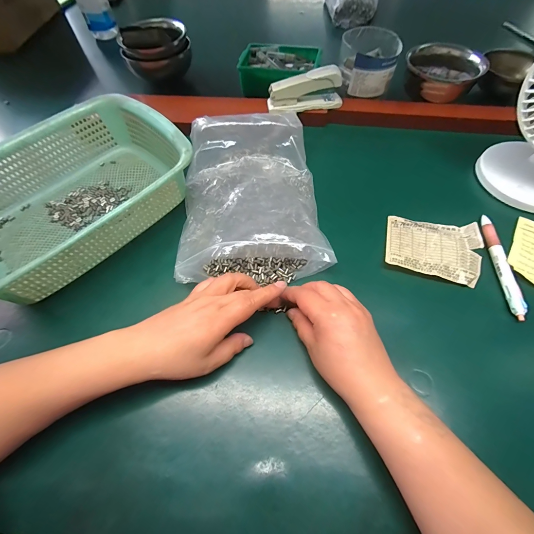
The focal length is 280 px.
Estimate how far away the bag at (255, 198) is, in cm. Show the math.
Opposite edges: (261, 114), (261, 284)
Actual size parallel to the image plane ≈ 22.4 cm
Size in the image = 284 - 114 = 170 px
Depth = focal length * actual size / size in the image = 280 * 22.4 / 170 = 36.9 cm
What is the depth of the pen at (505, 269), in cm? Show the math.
Opposite edges: (481, 216), (524, 320)
Actual size parallel to the image plane ≈ 13.6 cm
Size in the image = sqrt((524 - 481)^2 + (320 - 216)^2) = 113 px
Depth = focal length * actual size / size in the image = 280 * 13.6 / 113 = 33.7 cm
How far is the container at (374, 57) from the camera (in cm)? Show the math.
Opposite edges: (371, 25), (371, 98)
Actual size parallel to the image plane ≈ 12.8 cm
Size in the image = 98 - 25 = 73 px
Depth = focal length * actual size / size in the image = 280 * 12.8 / 73 = 49.1 cm
